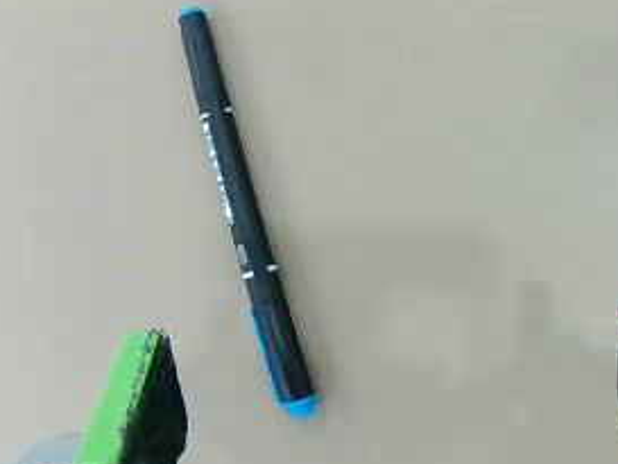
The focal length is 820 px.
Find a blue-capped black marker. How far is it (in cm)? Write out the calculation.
Position in the image: (279, 338)
Endpoints: (184, 10), (300, 415)
Span in pixels = √((300 - 184)² + (415 - 10)²) = 421 px
Actual span ≈ 13.0 cm
Depth = focal length · actual span / span in pixels = 820 · 13.0 / 421 = 25.3 cm
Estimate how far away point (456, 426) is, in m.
0.23
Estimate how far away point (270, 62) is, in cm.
25.7
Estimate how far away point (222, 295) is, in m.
0.25
